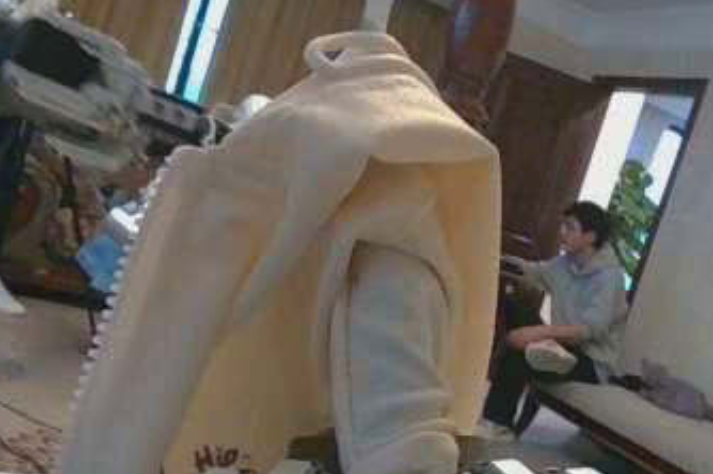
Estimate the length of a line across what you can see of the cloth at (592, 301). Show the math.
Actual size ≈ 38.5 cm
Edge pixels: (558, 324), (625, 281)
Size in pixels = √((625 − 558)² + (324 − 281)²) = 80 px
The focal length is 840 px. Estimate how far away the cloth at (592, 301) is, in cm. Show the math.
Distance from the camera = focal length × actual size ÷ size in pixels = 840 × 38.5 ÷ 80 = 404.2 cm
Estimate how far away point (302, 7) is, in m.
5.344
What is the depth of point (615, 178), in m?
5.172
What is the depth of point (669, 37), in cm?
493.3
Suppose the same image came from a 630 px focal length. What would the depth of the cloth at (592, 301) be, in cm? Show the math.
Distance from the camera = focal length × actual size ÷ size in pixels = 630 × 38.5 ÷ 80 = 303.2 cm
